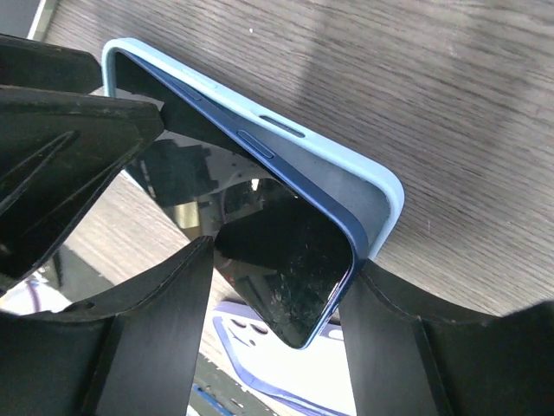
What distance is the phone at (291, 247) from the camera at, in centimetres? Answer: 12.7 cm.
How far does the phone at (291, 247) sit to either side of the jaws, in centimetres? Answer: 0.8 cm to the right.
